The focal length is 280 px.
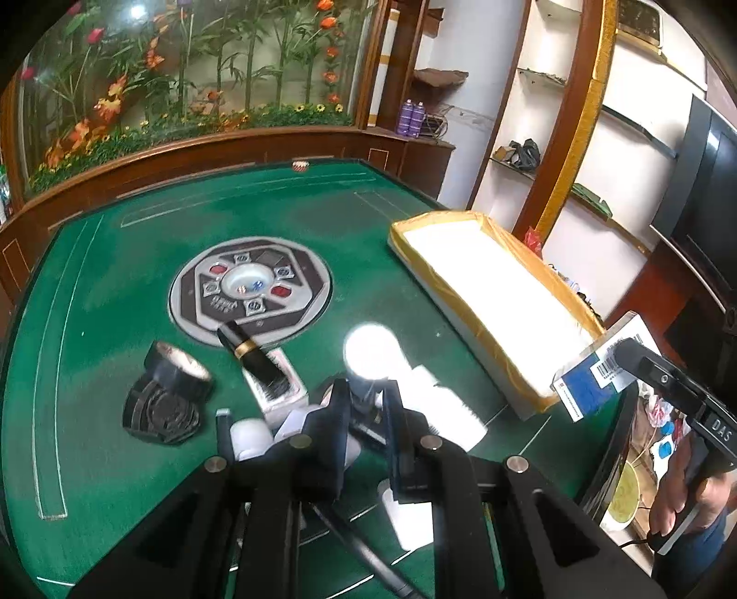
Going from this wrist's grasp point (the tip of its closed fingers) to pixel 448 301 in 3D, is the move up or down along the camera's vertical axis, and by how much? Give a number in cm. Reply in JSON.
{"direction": "up", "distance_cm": 4.5}

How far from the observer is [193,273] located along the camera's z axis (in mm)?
295

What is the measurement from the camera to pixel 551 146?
90.4cm

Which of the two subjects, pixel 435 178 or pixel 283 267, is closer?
pixel 283 267

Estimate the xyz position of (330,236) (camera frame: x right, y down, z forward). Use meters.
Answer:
(-0.051, -0.107, 0.396)

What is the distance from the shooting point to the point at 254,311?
0.889 feet

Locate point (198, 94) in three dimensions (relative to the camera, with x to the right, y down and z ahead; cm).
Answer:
(-71.6, -92.6, 78.7)

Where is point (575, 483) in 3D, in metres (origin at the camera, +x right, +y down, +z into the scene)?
(0.206, 0.168, 0.181)

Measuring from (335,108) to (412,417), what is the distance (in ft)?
5.02

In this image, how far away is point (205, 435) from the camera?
0.17 metres

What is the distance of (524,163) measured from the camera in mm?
1044

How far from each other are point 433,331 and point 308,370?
5.43 inches

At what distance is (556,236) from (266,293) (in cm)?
138.3

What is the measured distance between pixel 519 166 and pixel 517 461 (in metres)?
1.40

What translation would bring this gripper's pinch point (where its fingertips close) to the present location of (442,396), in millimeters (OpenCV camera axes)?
(58, 30, 71)

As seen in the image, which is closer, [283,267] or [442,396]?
[442,396]

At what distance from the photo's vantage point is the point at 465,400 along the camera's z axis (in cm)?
24.1

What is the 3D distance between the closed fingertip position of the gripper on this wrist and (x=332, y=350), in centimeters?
12.8

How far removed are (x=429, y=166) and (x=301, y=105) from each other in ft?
2.69

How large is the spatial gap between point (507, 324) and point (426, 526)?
0.25 metres

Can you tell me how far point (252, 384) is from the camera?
0.587 feet

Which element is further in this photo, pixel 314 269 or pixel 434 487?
pixel 314 269

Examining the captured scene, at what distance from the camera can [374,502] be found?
0.17 meters

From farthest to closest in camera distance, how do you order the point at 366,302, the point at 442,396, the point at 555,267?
the point at 555,267 → the point at 366,302 → the point at 442,396

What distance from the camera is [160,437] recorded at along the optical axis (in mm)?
148

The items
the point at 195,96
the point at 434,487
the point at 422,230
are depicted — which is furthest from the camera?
the point at 195,96

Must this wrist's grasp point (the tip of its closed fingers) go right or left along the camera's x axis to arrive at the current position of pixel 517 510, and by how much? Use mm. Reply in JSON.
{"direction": "right", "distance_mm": 35}
